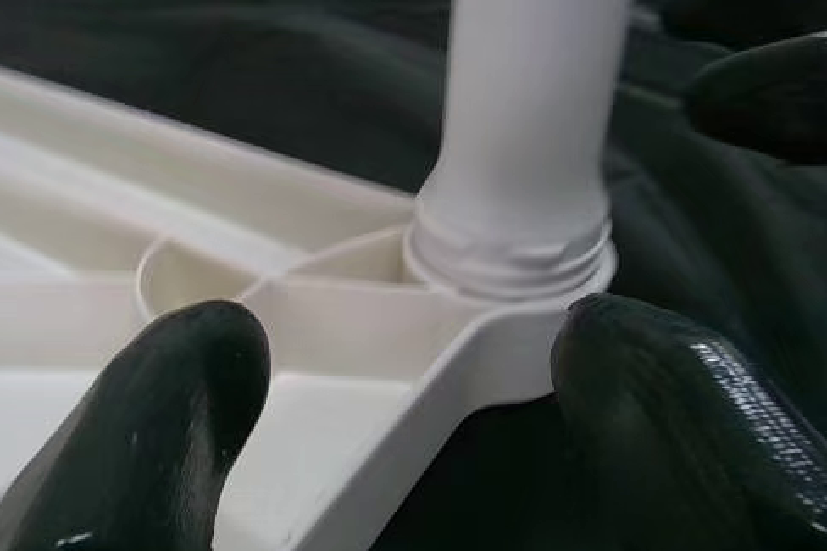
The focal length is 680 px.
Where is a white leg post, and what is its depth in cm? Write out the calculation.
Location: (509, 228)
Endpoints: (449, 77), (611, 99)
Apparent span = √((611 - 449)² + (99 - 77)²) = 163 px
True span ≈ 3.8 cm
Depth = focal length × true span / apparent span = 680 × 3.8 / 163 = 15.9 cm
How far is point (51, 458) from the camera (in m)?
0.063
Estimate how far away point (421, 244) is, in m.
0.183
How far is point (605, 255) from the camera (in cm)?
18.4
